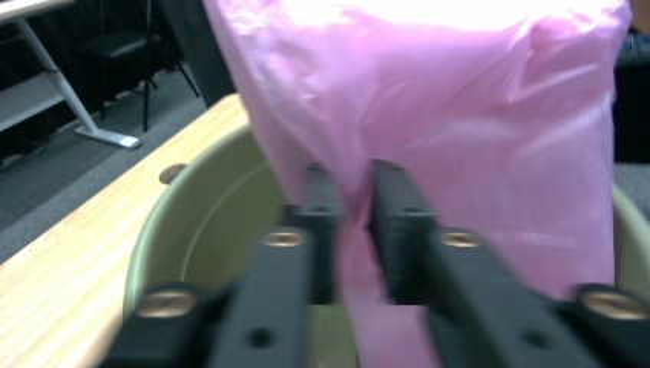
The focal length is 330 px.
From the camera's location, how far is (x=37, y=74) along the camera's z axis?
5.578 feet

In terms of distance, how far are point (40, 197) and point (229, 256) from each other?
1851 mm

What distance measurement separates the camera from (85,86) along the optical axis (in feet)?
6.328

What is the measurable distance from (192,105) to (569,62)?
2189 millimetres

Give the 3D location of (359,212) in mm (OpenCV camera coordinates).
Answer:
(11, 9, 108)

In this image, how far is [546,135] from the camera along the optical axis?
0.119 m

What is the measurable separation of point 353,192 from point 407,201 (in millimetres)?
25

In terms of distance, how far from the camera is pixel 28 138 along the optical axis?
1.822m

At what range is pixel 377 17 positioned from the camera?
0.363 ft

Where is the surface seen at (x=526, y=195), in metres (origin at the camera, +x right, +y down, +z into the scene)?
(0.074, 0.004, 0.121)

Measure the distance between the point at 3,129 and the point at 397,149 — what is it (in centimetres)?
234.7

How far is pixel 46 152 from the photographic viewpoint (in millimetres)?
1831

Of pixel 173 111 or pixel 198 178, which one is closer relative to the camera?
pixel 198 178

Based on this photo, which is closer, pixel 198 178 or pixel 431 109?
pixel 431 109

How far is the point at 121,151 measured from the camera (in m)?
1.772

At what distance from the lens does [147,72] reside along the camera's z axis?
191.0cm

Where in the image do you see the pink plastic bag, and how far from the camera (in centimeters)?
(460,138), 11.8 centimeters

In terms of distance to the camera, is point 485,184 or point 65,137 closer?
point 485,184
